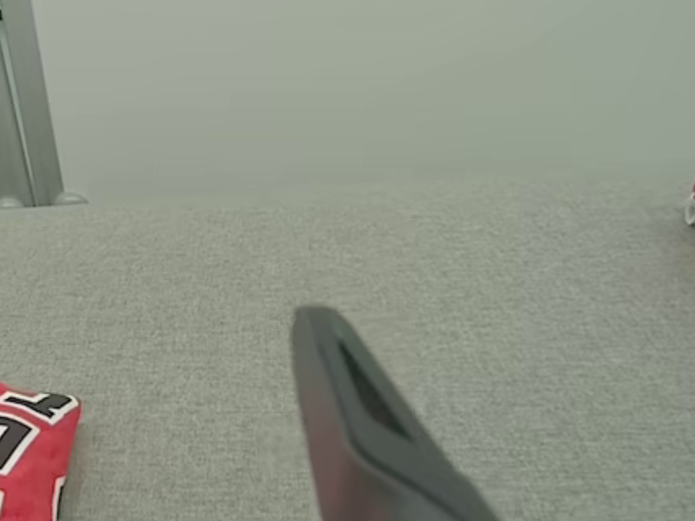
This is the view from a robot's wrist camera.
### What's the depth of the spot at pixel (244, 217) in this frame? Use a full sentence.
The camera's distance to the spot at pixel (244, 217) comes out to 45.0 centimeters.

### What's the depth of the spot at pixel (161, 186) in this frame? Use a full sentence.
The camera's distance to the spot at pixel (161, 186) comes out to 81.9 centimeters.

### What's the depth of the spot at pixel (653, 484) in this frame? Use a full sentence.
The camera's distance to the spot at pixel (653, 484) comes out to 28.6 centimeters.

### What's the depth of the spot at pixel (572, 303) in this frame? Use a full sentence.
The camera's distance to the spot at pixel (572, 303) comes out to 37.7 centimeters.

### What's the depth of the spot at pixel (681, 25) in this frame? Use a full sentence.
The camera's distance to the spot at pixel (681, 25) comes out to 83.4 centimeters.

